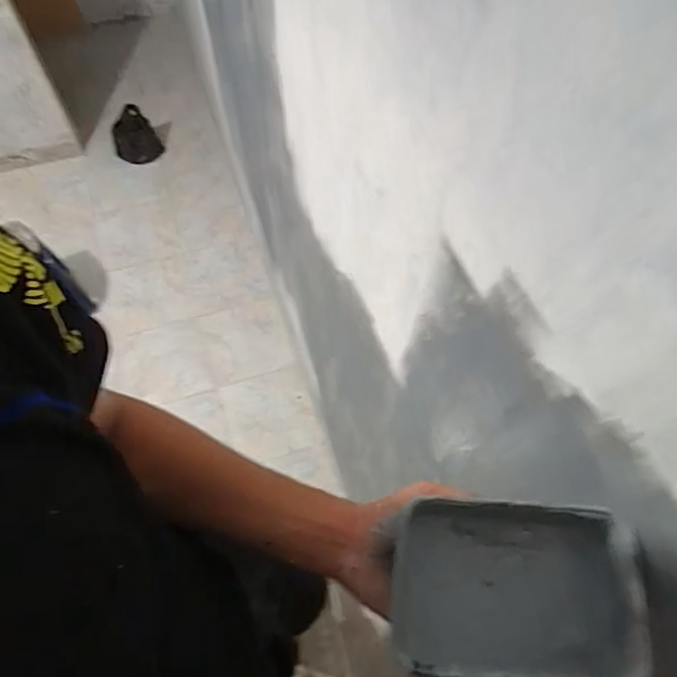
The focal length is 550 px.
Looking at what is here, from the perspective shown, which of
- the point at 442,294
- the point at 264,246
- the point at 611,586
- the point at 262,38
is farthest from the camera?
the point at 264,246

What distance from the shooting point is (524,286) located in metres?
0.453

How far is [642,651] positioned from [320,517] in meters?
0.242

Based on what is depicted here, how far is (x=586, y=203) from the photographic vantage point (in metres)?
0.361

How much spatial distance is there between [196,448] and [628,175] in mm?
375

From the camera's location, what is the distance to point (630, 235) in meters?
0.324

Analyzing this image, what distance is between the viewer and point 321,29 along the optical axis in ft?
3.151

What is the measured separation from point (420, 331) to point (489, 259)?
265 millimetres

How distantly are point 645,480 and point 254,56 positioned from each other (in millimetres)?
1354

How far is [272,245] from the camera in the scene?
194.6 centimetres

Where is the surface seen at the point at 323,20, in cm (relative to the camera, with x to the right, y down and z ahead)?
(-2.6, -54.3, 93.1)

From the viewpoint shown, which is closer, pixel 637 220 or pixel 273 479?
pixel 637 220

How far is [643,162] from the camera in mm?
299

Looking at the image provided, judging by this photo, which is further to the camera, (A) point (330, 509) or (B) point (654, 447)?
(A) point (330, 509)

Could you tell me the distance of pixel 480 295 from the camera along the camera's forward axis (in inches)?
21.24

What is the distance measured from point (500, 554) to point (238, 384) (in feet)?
7.743

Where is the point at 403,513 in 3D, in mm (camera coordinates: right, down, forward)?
(51, 136, 427)

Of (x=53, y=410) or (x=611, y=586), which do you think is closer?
(x=53, y=410)

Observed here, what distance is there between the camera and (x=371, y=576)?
1.395 feet

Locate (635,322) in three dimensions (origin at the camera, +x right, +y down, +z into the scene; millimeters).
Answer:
(187, -10, 341)

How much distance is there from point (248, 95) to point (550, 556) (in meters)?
1.440

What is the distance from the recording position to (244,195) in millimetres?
1886

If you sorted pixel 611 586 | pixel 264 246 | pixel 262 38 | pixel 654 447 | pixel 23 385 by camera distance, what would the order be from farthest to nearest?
1. pixel 264 246
2. pixel 262 38
3. pixel 611 586
4. pixel 654 447
5. pixel 23 385
